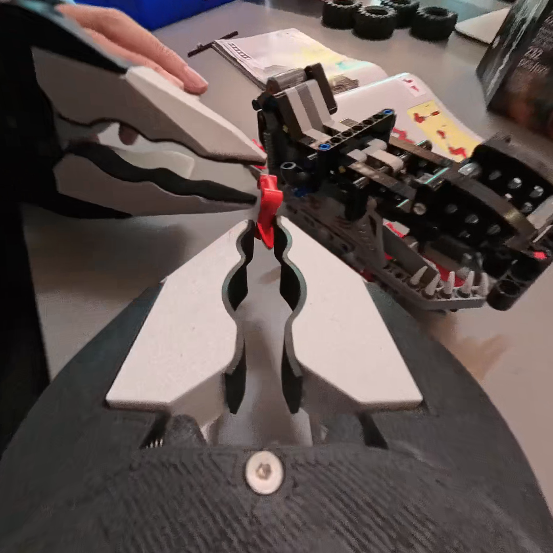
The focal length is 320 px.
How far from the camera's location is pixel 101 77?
0.12 meters

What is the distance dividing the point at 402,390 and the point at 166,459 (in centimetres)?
4.7

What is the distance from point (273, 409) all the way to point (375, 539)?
0.406ft

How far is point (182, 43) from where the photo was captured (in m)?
0.40

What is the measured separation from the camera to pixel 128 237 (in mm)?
220

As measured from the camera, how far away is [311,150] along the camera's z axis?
0.17m

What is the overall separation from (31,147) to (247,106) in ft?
0.74

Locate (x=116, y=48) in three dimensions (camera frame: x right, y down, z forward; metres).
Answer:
(-0.080, -0.114, 0.147)

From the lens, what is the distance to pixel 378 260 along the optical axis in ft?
0.54

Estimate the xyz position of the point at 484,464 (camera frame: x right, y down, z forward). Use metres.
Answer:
(0.035, 0.032, 0.059)

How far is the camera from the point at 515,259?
0.362 ft

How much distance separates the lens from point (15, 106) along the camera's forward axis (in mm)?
133

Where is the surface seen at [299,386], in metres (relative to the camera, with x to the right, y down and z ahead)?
(0.005, 0.024, 0.074)

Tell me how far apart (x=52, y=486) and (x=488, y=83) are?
0.45 m

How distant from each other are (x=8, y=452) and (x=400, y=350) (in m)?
0.08

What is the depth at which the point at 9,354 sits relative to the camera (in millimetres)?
195

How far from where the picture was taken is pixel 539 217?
0.385ft
